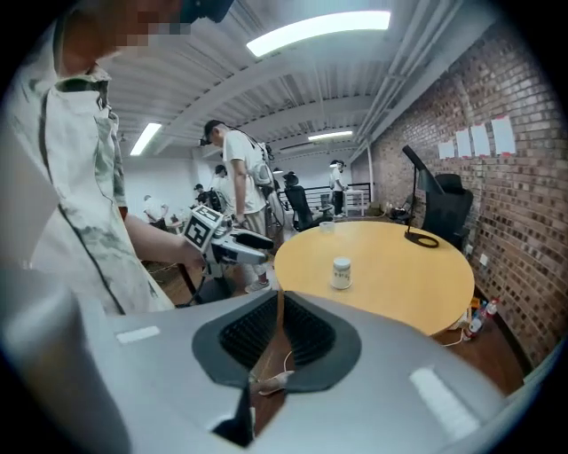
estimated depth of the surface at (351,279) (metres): 0.42
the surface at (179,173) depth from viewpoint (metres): 2.95
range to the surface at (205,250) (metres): 0.25
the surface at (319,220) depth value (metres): 1.83
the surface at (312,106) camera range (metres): 2.17
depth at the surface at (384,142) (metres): 2.38
